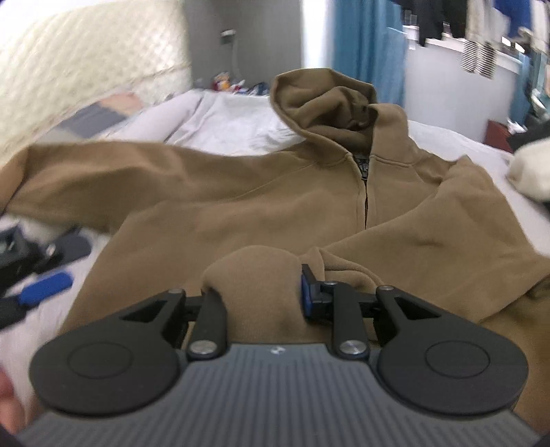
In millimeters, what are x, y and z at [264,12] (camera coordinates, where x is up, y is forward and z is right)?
(1109, 1072, -87)

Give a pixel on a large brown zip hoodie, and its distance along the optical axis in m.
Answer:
(241, 206), 0.351 m

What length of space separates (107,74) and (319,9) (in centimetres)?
130.0

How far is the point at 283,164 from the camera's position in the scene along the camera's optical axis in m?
0.44

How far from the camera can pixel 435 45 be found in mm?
1402

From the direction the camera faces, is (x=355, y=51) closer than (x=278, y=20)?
No

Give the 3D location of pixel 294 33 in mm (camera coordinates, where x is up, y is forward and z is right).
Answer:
(970, 1113, 76)

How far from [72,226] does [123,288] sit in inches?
7.76

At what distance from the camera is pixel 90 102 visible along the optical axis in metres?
0.61

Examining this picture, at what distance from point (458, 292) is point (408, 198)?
184mm

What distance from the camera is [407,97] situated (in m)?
1.77

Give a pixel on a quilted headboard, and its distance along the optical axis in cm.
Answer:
[86,58], 54.4 cm

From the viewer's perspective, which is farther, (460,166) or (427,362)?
(460,166)

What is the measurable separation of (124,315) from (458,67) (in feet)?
7.70

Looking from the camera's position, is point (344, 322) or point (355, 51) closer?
point (344, 322)

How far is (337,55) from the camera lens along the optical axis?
1717mm

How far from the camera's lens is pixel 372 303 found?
86 millimetres

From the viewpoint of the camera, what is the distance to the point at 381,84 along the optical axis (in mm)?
1224

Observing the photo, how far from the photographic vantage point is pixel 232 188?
38.0cm
